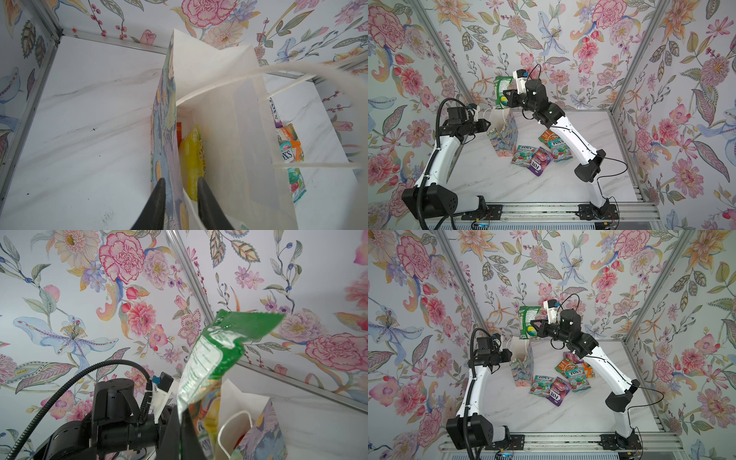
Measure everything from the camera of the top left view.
camera-nearest of the spot at pixel (x=124, y=188) and the spot at pixel (x=328, y=98) - the spot at pixel (x=124, y=188)
camera distance difference the spot at pixel (x=321, y=146) vs the spot at pixel (x=91, y=222) - 27.9 centimetres
the spot at pixel (x=49, y=134) depth from viewpoint - 29.2 centimetres
sensor-to-spot at pixel (x=83, y=32) distance - 41.5 centimetres
the spot at pixel (x=67, y=32) distance from lens - 40.0 centimetres
measured distance the spot at pixel (x=67, y=32) to the spot at pixel (x=91, y=222) - 49.2 centimetres
